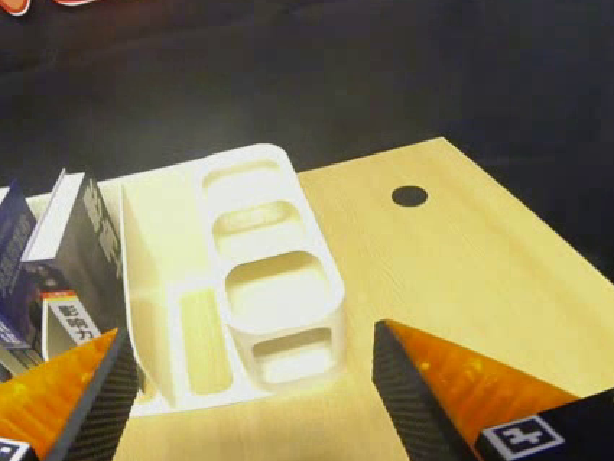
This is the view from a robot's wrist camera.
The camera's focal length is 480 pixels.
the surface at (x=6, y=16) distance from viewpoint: 41.3 cm
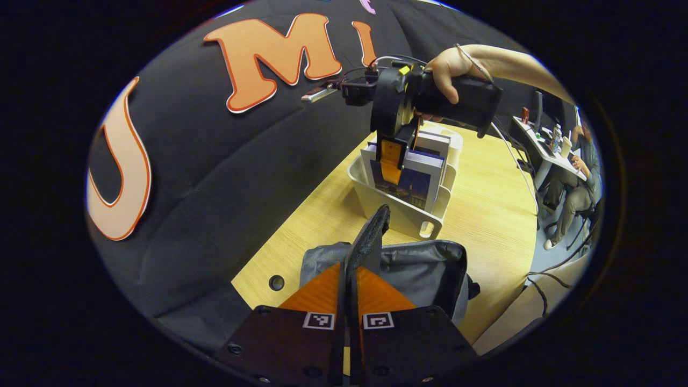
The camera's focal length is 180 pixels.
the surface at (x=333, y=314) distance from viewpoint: 6.1 cm
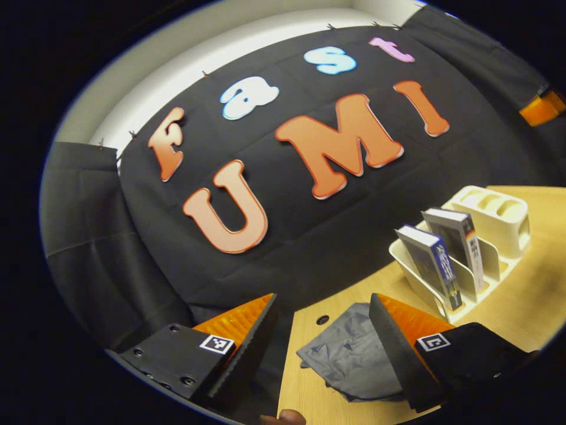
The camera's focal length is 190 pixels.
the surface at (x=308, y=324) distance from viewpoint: 60.9 cm
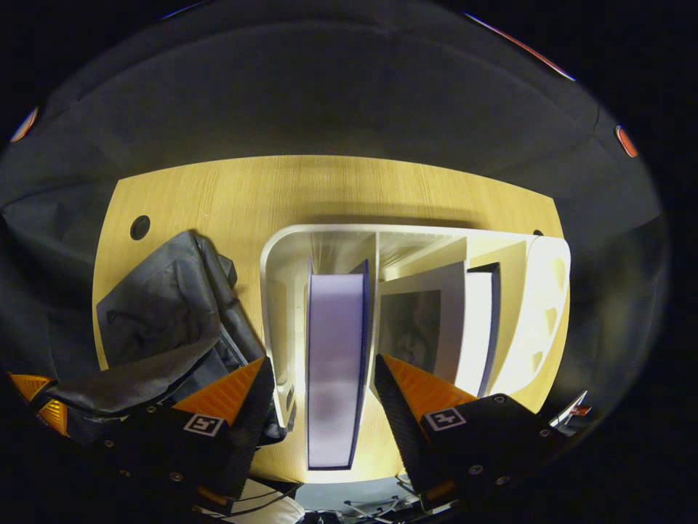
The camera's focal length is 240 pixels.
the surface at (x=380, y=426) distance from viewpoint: 32.1 cm
